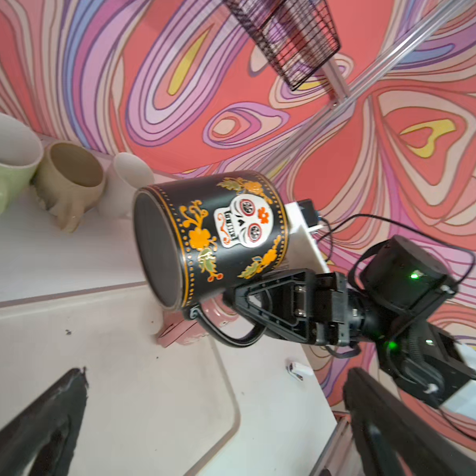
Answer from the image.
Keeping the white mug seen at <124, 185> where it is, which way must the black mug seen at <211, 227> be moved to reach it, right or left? Left.
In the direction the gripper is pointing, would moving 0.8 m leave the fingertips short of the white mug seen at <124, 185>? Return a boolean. False
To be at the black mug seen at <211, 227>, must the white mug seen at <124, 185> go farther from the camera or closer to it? Closer.
